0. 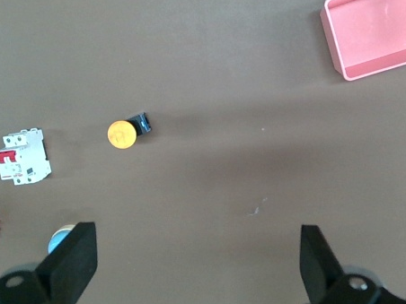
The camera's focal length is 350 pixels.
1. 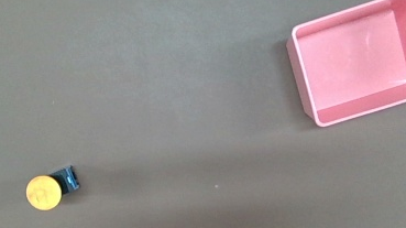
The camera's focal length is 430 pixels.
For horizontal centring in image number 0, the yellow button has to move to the right.
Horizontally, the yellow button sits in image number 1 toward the left.
